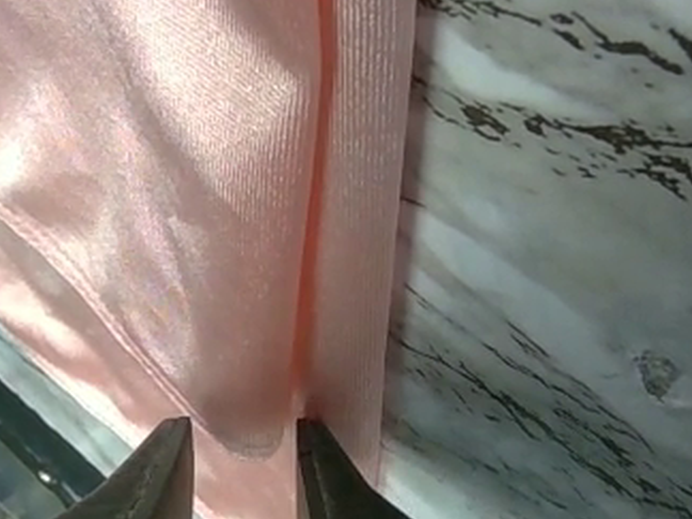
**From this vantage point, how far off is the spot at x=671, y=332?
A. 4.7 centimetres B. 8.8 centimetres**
B.

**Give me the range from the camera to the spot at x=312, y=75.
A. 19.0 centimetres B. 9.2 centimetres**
B.

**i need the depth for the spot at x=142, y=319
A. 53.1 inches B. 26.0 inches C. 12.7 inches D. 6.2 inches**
D.

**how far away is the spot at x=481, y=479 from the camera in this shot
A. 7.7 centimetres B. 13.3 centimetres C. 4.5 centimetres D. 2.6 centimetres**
B.

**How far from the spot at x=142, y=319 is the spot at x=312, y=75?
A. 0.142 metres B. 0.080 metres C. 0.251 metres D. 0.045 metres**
B.

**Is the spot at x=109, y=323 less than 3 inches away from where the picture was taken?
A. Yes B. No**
B.

